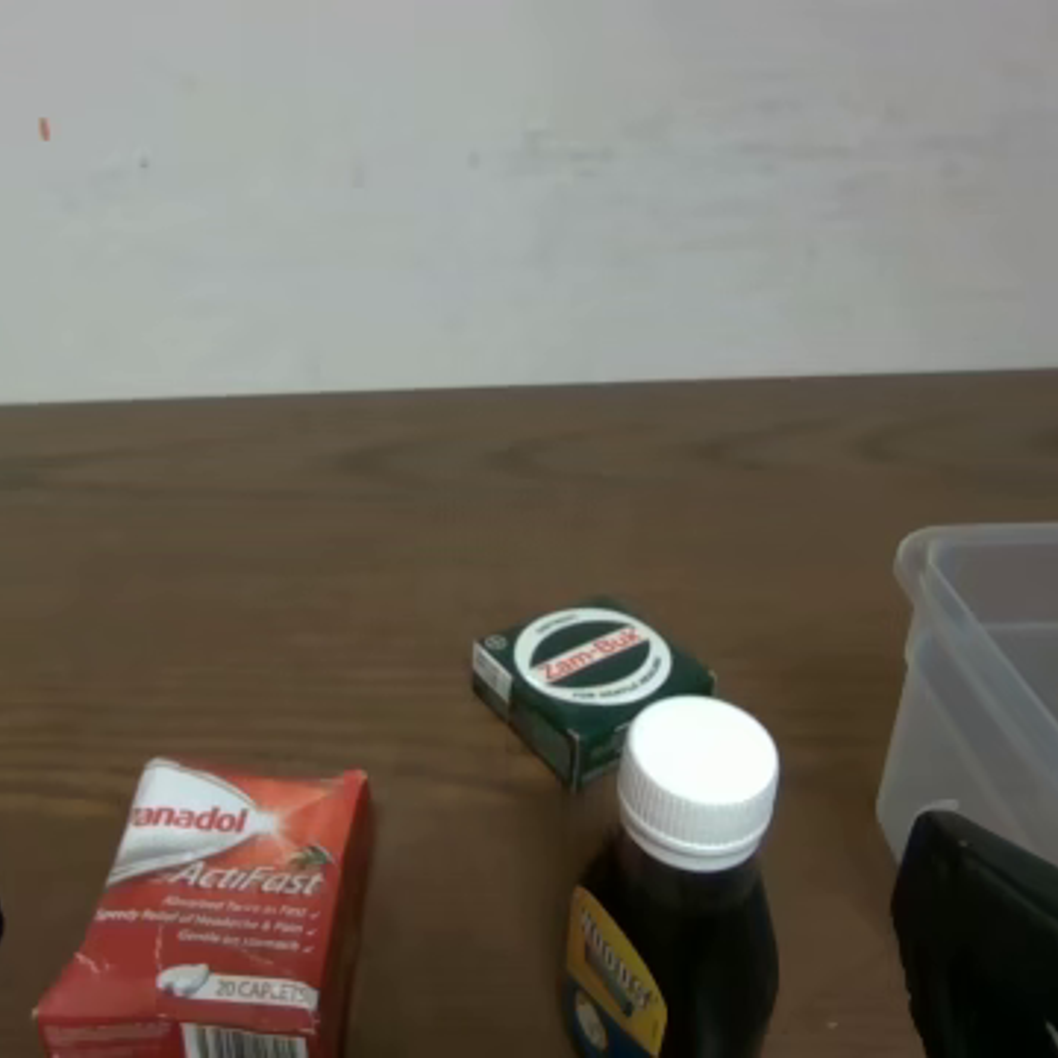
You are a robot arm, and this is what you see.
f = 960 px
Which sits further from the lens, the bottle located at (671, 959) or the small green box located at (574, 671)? I'd go with the small green box.
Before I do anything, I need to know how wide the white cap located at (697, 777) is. About 2.9 cm.
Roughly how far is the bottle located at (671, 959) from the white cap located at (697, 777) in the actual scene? Somewhere around 4.5 cm.
